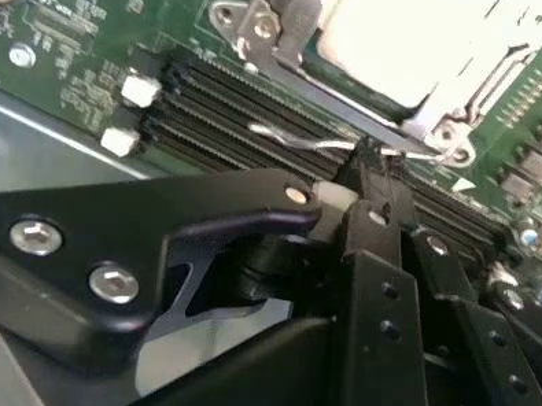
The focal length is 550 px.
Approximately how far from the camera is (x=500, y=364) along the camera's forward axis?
82 millimetres

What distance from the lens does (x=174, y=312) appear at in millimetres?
95

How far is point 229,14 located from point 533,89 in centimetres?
10.2

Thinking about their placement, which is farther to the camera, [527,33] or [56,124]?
[56,124]

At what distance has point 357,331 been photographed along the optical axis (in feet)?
0.26

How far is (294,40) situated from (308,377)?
0.392 ft

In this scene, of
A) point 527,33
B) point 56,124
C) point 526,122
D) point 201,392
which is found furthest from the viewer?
point 56,124

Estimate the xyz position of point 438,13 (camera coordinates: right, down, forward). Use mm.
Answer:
(49, -56, 157)

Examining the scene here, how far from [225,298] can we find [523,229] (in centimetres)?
13.7

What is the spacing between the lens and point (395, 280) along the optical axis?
0.10m

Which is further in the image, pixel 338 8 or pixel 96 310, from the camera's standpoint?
pixel 338 8

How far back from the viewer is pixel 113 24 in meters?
0.18

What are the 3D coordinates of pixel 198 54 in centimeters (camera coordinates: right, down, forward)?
(-2.3, -4.8, 18.2)

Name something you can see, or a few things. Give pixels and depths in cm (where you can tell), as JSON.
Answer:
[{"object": "pale silvery square cpu", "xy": [413, 14], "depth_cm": 15.8}, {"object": "silvery-grey cpu cover", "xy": [523, 28], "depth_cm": 15.8}, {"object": "green circuit board", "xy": [106, 36], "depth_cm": 18.2}, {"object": "thin silvery wire locking lever", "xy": [312, 143]}]

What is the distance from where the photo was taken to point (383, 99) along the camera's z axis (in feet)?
0.58

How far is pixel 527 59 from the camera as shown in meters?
0.16

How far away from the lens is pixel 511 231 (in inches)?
7.93

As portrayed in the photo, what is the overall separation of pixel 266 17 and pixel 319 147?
48 mm
